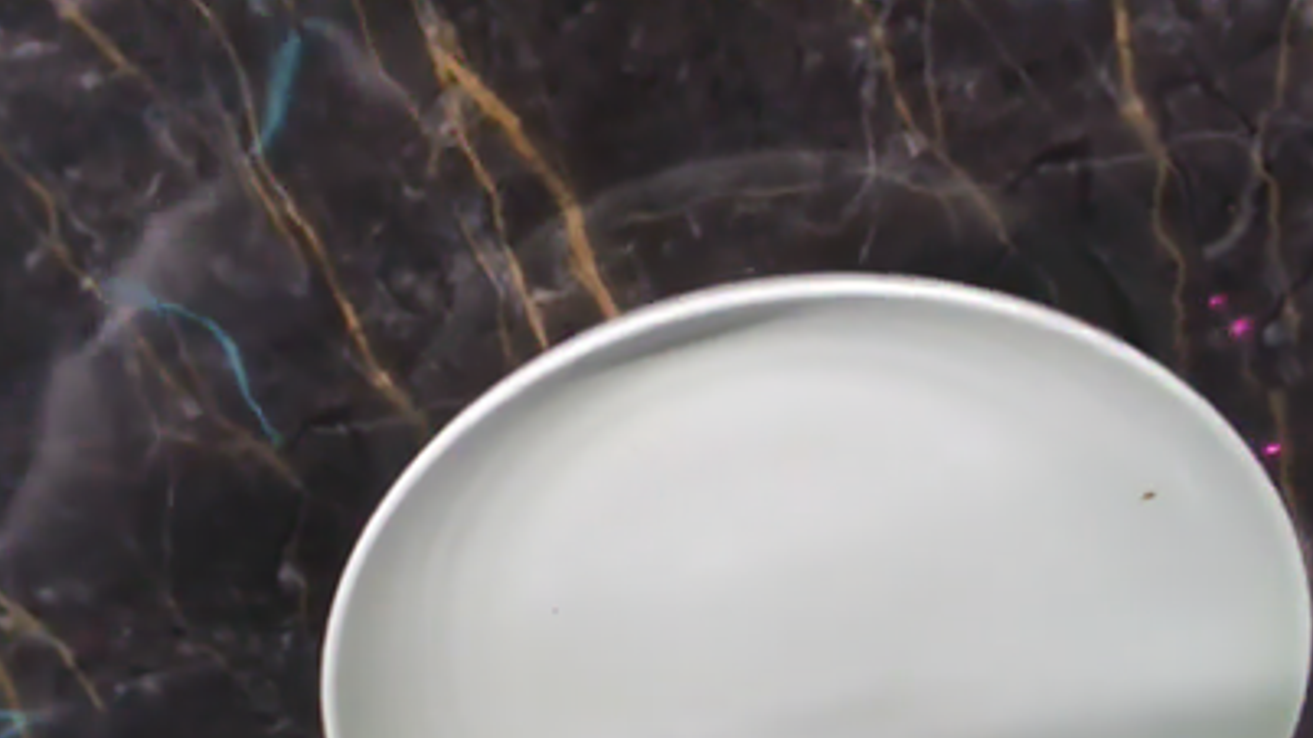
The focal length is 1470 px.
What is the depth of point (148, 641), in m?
0.320
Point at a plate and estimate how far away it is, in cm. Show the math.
Location: (844, 540)
Endpoints: (340, 586), (1303, 675)
Size in pixels = sqrt((1303 - 340)**2 + (675 - 586)**2) = 967 px
Physical size ~ 19.0 cm
Depth = focal length * physical size / size in pixels = 1470 * 19.0 / 967 = 28.9 cm
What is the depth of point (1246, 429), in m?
0.296
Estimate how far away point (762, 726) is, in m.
0.334
